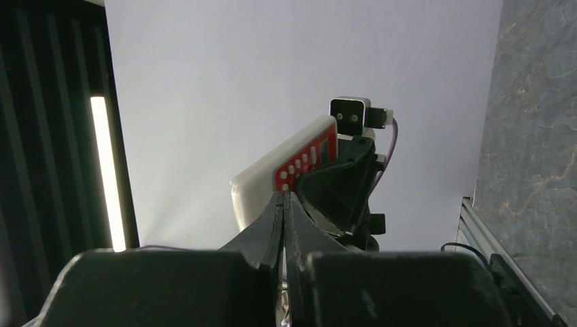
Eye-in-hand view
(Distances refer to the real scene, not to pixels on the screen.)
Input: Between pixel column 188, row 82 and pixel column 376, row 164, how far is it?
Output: The direct distance between pixel column 376, row 164 and pixel column 188, row 82 works out to 62.1 cm.
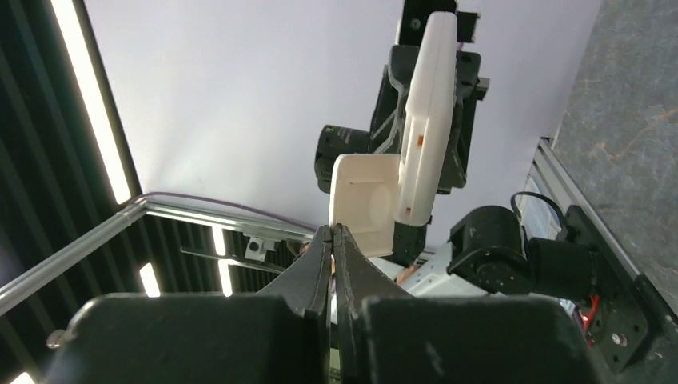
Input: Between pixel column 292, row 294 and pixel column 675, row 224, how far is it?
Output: The direct distance between pixel column 675, row 224 and pixel column 292, row 294 works out to 34.3 cm.
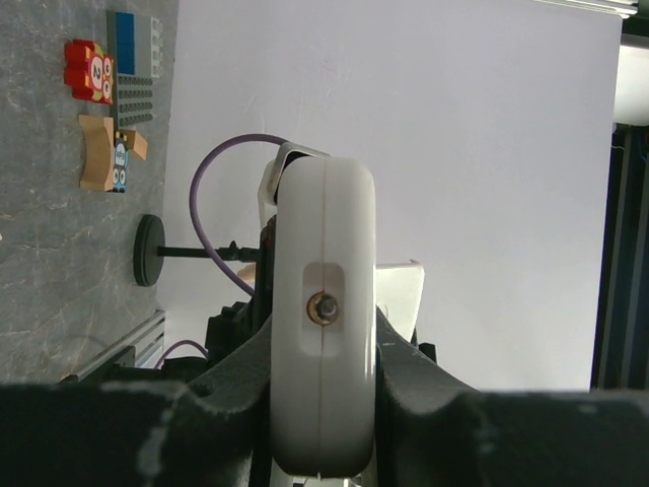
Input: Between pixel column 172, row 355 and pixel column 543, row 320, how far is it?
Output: The direct distance between pixel column 543, row 320 and pixel column 172, row 355 works out to 78.5 cm.
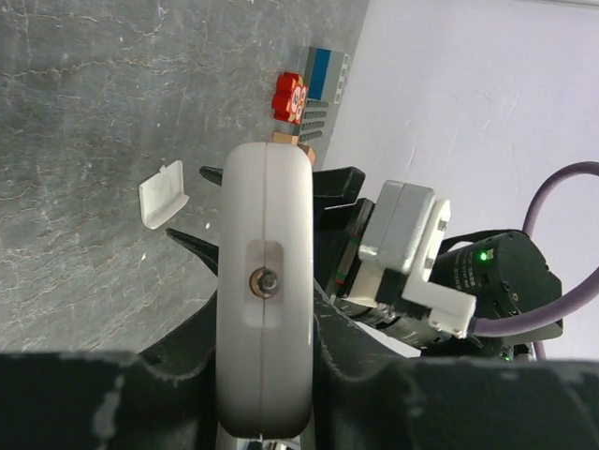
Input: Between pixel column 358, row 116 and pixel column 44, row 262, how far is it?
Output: The direct distance between pixel column 44, row 262 and pixel column 358, row 116 works out to 76.9 cm.
